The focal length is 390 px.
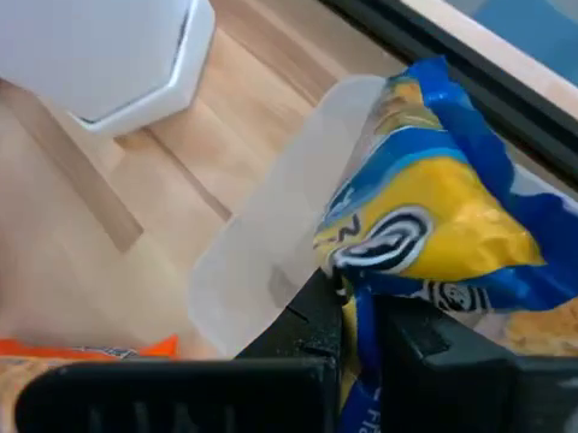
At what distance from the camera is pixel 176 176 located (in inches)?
10.18

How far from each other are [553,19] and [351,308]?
21.0 cm

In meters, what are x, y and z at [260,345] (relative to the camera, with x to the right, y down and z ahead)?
(-0.004, 0.021, 0.063)

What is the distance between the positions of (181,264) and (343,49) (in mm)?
163

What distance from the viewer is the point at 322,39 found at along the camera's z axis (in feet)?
0.777

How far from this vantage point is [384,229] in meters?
0.079

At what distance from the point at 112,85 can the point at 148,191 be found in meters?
0.068

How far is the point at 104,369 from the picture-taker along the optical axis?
1.42 inches

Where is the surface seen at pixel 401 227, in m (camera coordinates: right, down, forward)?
(0.022, 0.002, 0.077)

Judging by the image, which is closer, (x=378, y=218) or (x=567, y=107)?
(x=378, y=218)

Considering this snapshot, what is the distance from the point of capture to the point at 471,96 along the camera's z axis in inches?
7.52

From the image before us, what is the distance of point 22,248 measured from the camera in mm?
294

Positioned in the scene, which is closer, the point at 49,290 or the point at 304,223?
the point at 304,223

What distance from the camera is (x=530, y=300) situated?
7.3cm

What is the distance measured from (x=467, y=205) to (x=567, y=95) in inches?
6.28

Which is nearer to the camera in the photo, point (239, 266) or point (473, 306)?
point (473, 306)

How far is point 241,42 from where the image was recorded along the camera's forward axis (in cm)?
25.7

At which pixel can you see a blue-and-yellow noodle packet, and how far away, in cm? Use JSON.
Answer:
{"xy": [443, 241], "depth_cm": 7.1}
